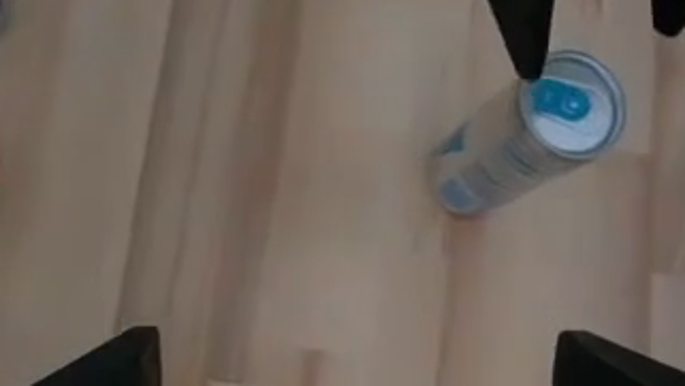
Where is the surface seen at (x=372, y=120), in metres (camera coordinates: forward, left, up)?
(0.444, -0.018, 0.045)

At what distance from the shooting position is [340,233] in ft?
1.387

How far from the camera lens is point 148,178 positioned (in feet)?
1.341

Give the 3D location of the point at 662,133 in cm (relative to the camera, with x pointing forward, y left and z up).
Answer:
(48.2, -21.7, 4.0)

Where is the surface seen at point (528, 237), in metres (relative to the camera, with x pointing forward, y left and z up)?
(0.446, -0.118, -0.029)

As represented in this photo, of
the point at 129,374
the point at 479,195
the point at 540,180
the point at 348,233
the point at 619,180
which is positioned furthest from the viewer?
the point at 619,180

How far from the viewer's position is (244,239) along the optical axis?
0.411m

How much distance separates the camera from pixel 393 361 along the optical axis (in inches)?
16.18

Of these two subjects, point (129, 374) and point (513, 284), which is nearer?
point (129, 374)

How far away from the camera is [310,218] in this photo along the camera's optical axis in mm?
422

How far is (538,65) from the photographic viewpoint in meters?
0.263

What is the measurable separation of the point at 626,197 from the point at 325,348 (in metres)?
0.225

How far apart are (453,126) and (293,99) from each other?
0.343ft

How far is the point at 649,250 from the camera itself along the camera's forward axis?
0.460 metres

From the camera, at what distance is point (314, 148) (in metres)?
0.433

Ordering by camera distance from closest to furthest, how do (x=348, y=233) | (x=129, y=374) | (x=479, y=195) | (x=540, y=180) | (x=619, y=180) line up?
(x=129, y=374) → (x=540, y=180) → (x=479, y=195) → (x=348, y=233) → (x=619, y=180)

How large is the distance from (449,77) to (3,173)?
0.904ft

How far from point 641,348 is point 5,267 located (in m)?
0.381

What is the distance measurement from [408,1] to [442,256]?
17.1cm

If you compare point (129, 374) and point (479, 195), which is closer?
point (129, 374)

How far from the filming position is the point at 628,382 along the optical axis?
0.293 feet

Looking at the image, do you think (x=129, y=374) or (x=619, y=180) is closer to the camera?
(x=129, y=374)

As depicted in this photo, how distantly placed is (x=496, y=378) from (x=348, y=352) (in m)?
0.093
